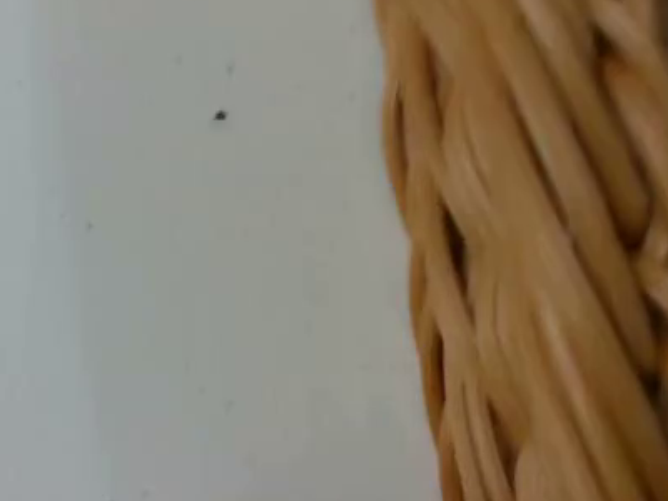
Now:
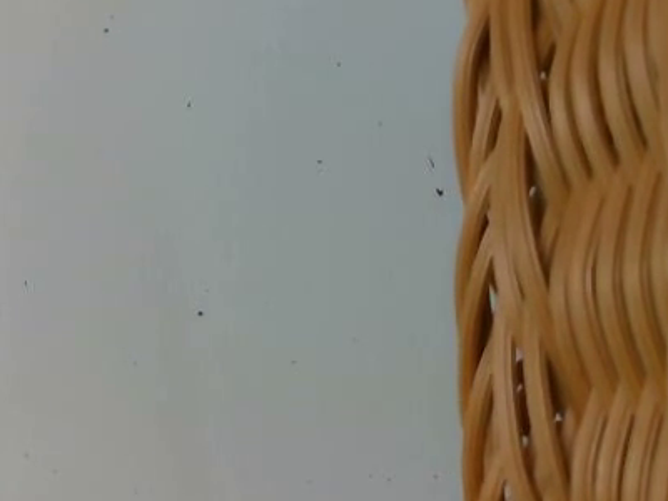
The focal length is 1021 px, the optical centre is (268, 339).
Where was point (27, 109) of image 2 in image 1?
out of view
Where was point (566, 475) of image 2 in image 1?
moved
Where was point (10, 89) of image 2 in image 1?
out of view
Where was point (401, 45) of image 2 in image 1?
out of view
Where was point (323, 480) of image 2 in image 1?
hidden
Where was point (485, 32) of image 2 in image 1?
moved
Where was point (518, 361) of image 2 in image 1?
moved
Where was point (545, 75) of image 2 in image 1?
moved
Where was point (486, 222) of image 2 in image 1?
moved
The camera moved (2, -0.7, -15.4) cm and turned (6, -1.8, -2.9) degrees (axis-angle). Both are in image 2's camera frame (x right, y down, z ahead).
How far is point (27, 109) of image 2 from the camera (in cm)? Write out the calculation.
Same point in image 1: out of view, so can't triangulate
Depth by eye ≈ 30.2 cm
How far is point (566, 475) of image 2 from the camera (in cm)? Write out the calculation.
Same point in image 1: it moved, so can't triangulate
Depth by eye ≈ 11.4 cm
